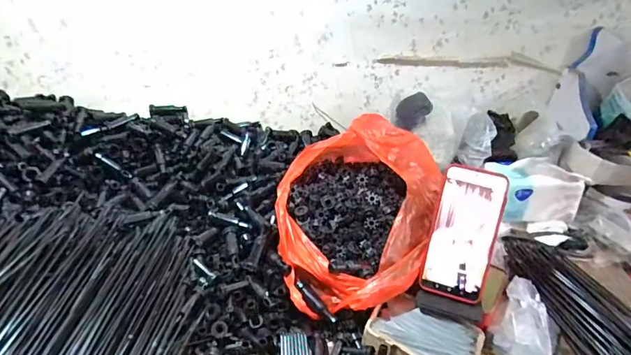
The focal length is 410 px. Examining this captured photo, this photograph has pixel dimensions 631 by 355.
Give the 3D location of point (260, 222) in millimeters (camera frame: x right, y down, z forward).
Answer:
(-78, 63, 581)

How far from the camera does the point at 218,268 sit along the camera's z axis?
21.26 inches

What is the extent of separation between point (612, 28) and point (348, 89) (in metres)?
0.545

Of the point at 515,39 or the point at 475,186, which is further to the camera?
the point at 515,39

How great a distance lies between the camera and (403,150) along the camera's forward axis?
594 mm

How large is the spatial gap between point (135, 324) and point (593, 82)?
3.106 ft

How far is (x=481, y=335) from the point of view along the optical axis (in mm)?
508

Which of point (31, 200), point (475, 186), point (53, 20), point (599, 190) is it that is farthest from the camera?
point (599, 190)

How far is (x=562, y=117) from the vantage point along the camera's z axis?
859 millimetres

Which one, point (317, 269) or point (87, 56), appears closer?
point (317, 269)

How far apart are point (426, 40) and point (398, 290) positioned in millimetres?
505

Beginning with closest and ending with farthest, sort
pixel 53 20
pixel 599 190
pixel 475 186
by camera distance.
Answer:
pixel 475 186 < pixel 53 20 < pixel 599 190

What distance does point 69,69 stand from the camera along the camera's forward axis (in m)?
0.737

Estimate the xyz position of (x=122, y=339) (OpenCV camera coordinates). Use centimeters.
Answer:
(-20.6, 17.3, 44.0)

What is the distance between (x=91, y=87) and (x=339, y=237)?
542 millimetres

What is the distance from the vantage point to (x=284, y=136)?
806mm

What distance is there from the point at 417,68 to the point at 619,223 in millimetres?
454

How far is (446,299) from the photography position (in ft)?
1.710

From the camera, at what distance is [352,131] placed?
623mm

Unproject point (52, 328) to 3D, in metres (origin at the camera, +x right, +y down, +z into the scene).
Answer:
(-0.269, 0.154, 0.422)

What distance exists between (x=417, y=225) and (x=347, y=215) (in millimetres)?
98

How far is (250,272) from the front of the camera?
55.0 cm

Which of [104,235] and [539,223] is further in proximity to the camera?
[539,223]
